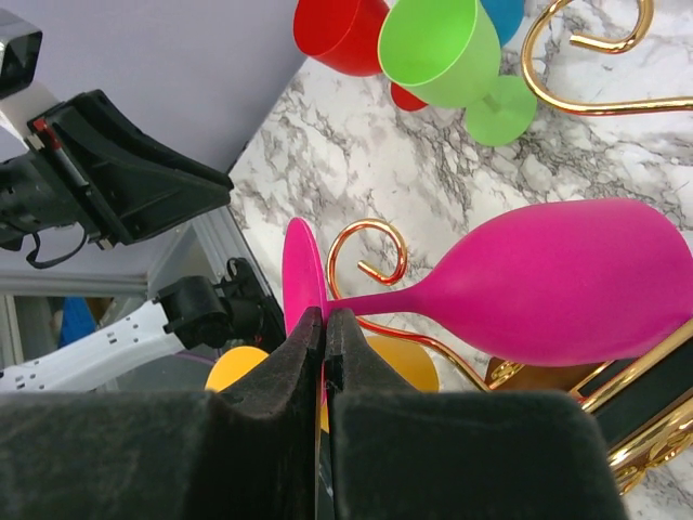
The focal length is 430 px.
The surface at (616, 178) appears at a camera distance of 14.7 in.
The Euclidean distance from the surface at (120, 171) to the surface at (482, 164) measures 13.5 in.
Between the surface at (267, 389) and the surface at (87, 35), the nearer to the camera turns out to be the surface at (267, 389).
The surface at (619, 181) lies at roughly 14.7 in from the camera.
